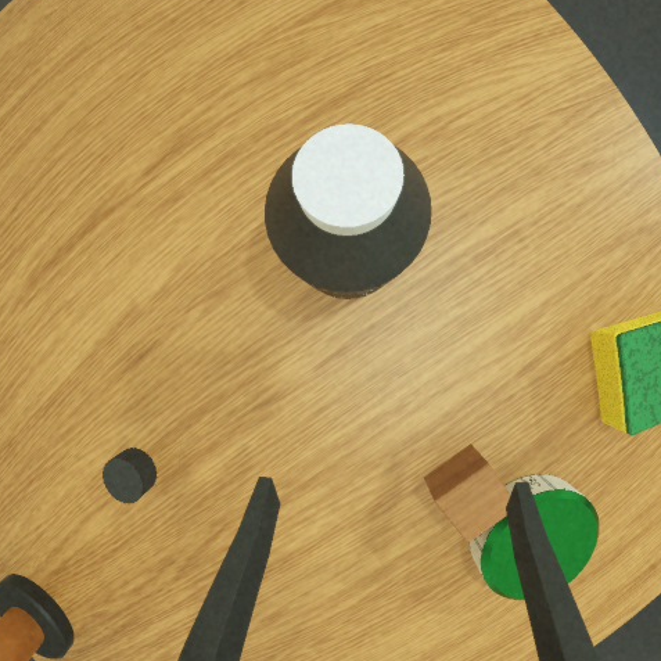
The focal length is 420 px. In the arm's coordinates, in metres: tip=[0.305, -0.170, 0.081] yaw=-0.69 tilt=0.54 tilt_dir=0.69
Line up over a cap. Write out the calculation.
Cap: at (129, 476)
Spot straight below the gripper: (372, 412)
Offset right in the picture ~ -0.151 m
Offset up in the picture ~ -0.037 m
Picture right, in the arm's axes = (cos(yaw), sin(yaw)) = (cos(-0.69), sin(-0.69)) = (0.771, -0.637)
Picture up, in the arm's axes = (-sin(yaw), cos(yaw)) = (0.637, 0.771)
Move = offset right * picture right + offset up * picture up = -0.151 * (0.771, -0.637) + (-0.037) * (0.637, 0.771) = (-0.140, 0.068) m
Goal = tip + move = (0.305, -0.170) + (-0.140, 0.068) = (0.165, -0.102) m
Distance to move = sqrt((-0.140)**2 + 0.068**2) = 0.156 m
Lined up already (within 0.02 m)? 0.156 >= 0.02, so no
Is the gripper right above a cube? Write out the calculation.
Cube: at (469, 492)
Spot straight below the gripper: (372, 412)
Offset right in the picture ~ 0.050 m
Offset up in the picture ~ -0.037 m
Picture right, in the arm's axes = (cos(yaw), sin(yaw)) = (cos(-0.69), sin(-0.69)) = (0.771, -0.637)
Picture up, in the arm's axes = (-sin(yaw), cos(yaw)) = (0.637, 0.771)
Move = offset right * picture right + offset up * picture up = 0.050 * (0.771, -0.637) + (-0.037) * (0.637, 0.771) = (0.015, -0.060) m
Goal = tip + move = (0.305, -0.170) + (0.015, -0.060) = (0.320, -0.230) m
Distance to move = sqrt(0.015**2 + (-0.060)**2) = 0.062 m
Lined up (within 0.02 m)? 0.062 >= 0.02, so no
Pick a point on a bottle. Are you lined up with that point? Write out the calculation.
Bottle: at (348, 201)
Spot straight below the gripper: (372, 412)
Offset right in the picture ~ -0.015 m
Offset up in the picture ~ 0.089 m
Picture right, in the arm's axes = (cos(yaw), sin(yaw)) = (cos(-0.69), sin(-0.69)) = (0.771, -0.637)
Picture up, in the arm's axes = (-sin(yaw), cos(yaw)) = (0.637, 0.771)
Move = offset right * picture right + offset up * picture up = -0.015 * (0.771, -0.637) + 0.089 * (0.637, 0.771) = (0.045, 0.078) m
Goal = tip + move = (0.305, -0.170) + (0.045, 0.078) = (0.350, -0.092) m
Distance to move = sqrt(0.045**2 + 0.078**2) = 0.090 m
Lined up (within 0.02 m)? 0.090 >= 0.02, so no
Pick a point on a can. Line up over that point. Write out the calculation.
Can: at (561, 527)
Spot straight below the gripper: (372, 412)
Offset right in the picture ~ 0.114 m
Offset up in the picture ~ -0.069 m
Picture right, in the arm's axes = (cos(yaw), sin(yaw)) = (cos(-0.69), sin(-0.69)) = (0.771, -0.637)
Picture up, in the arm's axes = (-sin(yaw), cos(yaw)) = (0.637, 0.771)
Move = offset right * picture right + offset up * picture up = 0.114 * (0.771, -0.637) + (-0.069) * (0.637, 0.771) = (0.044, -0.126) m
Goal = tip + move = (0.305, -0.170) + (0.044, -0.126) = (0.349, -0.296) m
Distance to move = sqrt(0.044**2 + (-0.126)**2) = 0.133 m
Lined up already (within 0.02 m)? 0.133 >= 0.02, so no
